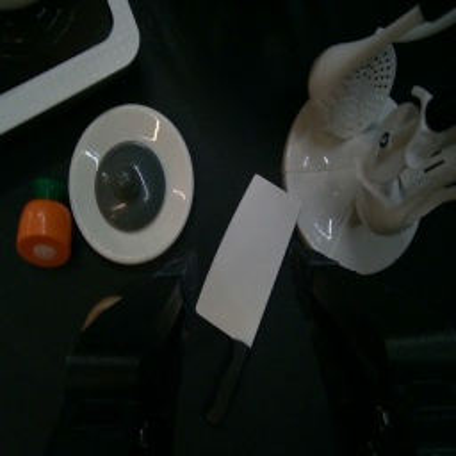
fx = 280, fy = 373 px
The range from the camera to the white dish located at (150, 127) is 23.4cm.
The true width of the white dish located at (150, 127) is 9.8cm.
